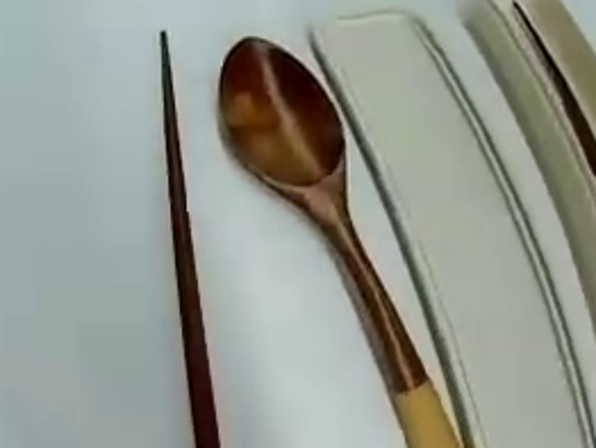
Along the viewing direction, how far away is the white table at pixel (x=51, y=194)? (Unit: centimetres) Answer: The distance between the lens and the white table at pixel (x=51, y=194) is 15.5 cm.
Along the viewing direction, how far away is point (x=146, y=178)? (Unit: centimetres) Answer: The distance between the lens and point (x=146, y=178) is 16.3 cm.
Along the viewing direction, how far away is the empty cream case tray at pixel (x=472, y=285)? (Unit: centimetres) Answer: The distance between the lens and the empty cream case tray at pixel (x=472, y=285) is 16.6 cm.
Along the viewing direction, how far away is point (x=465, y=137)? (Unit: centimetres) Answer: The distance between the lens and point (x=465, y=137) is 18.9 cm.
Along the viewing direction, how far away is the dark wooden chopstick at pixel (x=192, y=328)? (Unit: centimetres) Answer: The distance between the lens and the dark wooden chopstick at pixel (x=192, y=328) is 14.4 cm.
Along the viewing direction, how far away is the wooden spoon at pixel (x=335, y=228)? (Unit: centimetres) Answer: The distance between the lens and the wooden spoon at pixel (x=335, y=228) is 15.9 cm.
